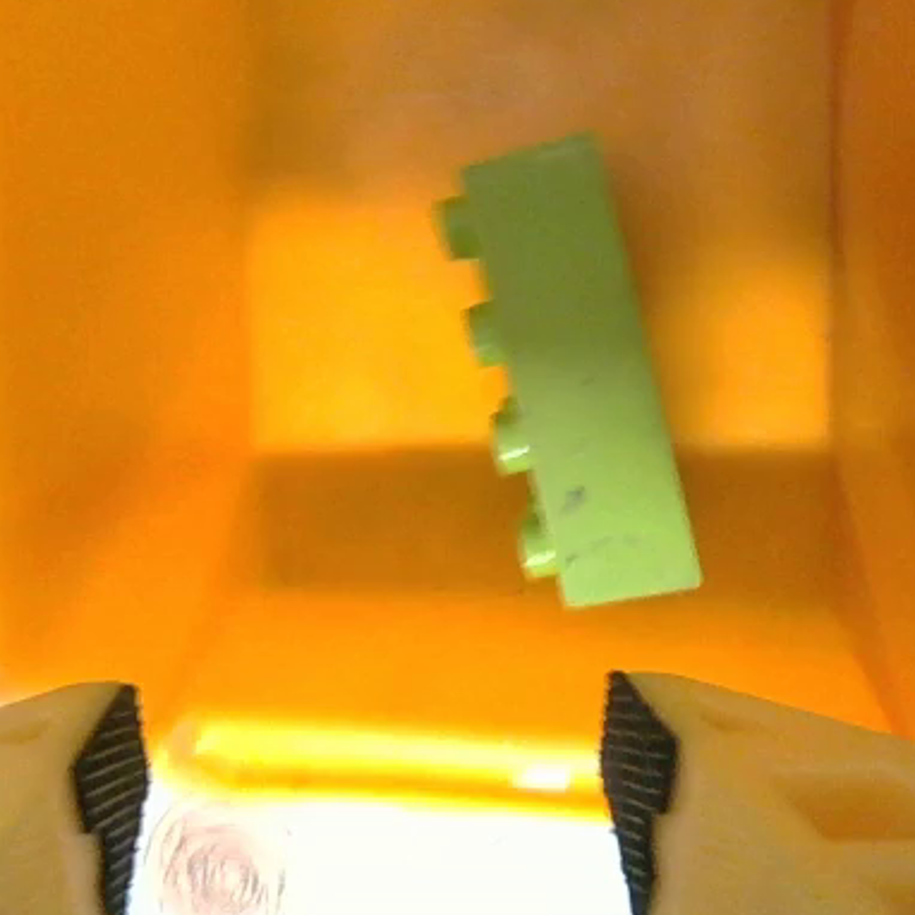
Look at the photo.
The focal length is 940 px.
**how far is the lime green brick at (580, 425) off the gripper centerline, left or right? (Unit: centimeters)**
Close to 2.9 centimeters right.

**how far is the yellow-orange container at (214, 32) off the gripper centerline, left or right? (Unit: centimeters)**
Close to 2.5 centimeters left.

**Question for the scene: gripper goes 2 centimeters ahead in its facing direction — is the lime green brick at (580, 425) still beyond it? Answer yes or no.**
Yes

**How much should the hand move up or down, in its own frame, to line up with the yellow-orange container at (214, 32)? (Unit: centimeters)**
The gripper should go 5.6 centimeters up.

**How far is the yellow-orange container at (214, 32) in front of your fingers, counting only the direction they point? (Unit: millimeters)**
About 94 millimeters, forward only.

